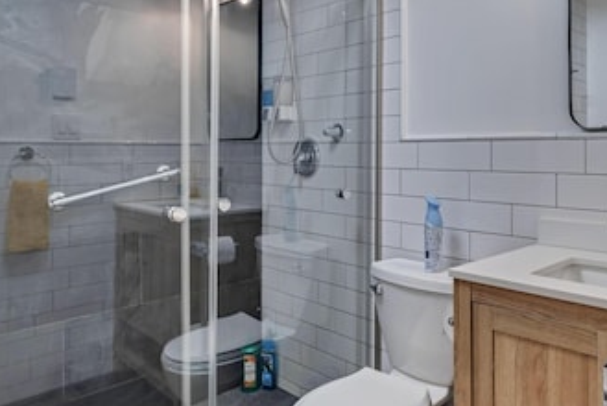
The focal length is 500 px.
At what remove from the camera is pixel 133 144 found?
2.11 meters

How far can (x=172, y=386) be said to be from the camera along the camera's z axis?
2.08 meters

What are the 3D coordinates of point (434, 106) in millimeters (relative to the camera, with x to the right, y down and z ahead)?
(502, -369, 1799)

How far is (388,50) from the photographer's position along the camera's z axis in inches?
77.4

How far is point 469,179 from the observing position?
168 cm

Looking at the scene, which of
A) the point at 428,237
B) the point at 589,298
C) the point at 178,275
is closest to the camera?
the point at 589,298

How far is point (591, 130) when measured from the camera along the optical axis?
136 cm

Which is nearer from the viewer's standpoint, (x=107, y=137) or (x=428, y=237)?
(x=428, y=237)

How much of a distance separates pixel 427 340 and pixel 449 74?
0.93 m

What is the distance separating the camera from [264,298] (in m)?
2.23

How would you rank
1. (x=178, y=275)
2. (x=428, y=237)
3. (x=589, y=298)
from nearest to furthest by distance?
1. (x=589, y=298)
2. (x=428, y=237)
3. (x=178, y=275)

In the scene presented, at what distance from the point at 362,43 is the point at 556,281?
135 centimetres

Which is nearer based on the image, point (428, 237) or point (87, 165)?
point (428, 237)

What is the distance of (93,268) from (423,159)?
4.55ft

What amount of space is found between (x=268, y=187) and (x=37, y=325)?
997 mm

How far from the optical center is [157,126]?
2.06m

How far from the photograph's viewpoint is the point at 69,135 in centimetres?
208

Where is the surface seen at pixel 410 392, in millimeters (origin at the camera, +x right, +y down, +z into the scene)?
(334, 561, 1527)

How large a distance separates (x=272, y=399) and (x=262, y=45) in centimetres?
153

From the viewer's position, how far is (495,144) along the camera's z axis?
63.0 inches

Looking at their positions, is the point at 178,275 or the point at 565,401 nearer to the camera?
the point at 565,401

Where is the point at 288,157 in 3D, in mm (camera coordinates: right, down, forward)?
(-48, -209, 2222)

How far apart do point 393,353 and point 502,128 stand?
2.76ft
